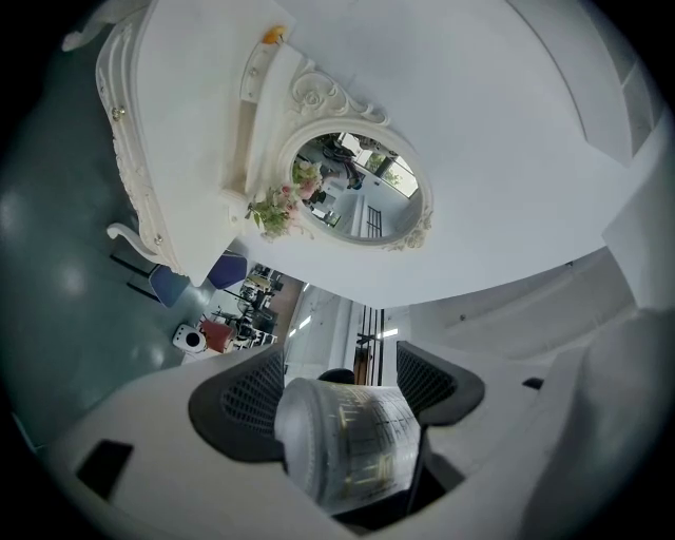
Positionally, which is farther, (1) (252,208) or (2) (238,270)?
(2) (238,270)

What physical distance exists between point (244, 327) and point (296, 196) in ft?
13.436

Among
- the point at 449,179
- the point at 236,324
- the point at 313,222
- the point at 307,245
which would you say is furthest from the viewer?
the point at 236,324

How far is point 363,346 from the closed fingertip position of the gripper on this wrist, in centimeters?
385.0

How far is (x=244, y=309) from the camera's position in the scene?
3.331m

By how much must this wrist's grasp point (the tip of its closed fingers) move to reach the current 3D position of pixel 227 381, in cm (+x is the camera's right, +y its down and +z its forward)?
(-4.7, -1.4, -6.8)

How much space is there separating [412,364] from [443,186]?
0.669 meters

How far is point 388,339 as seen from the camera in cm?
405.8

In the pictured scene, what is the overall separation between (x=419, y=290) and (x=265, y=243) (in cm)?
111.2

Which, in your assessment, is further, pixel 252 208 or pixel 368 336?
pixel 368 336

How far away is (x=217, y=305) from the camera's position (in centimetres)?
344.0

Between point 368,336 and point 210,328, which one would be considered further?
point 368,336

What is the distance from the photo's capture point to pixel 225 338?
227.8 cm

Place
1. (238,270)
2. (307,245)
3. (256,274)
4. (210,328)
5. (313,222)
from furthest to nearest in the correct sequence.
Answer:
(256,274) → (210,328) → (238,270) → (307,245) → (313,222)

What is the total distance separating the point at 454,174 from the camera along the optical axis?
0.464 meters

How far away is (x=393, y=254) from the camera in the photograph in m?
0.791

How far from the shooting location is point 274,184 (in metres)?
0.577

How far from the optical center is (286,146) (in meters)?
0.456

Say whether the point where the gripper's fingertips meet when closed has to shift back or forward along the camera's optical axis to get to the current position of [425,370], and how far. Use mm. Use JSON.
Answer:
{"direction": "back", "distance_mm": 48}

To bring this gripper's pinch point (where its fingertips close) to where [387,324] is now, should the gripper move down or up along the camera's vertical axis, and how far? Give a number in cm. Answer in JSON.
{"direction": "down", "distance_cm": 156.5}

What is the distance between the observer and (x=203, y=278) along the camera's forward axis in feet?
1.919

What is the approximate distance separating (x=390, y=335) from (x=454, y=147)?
4.500m

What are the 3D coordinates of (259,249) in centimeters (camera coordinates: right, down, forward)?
(-52.5, -12.1, 98.3)

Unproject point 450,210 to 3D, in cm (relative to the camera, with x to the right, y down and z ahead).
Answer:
(47.1, -24.3, 57.6)

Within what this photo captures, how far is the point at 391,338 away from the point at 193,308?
4404 mm

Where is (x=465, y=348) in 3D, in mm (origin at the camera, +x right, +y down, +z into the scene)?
(3314, 2137, 3294)

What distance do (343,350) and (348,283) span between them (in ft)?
7.238
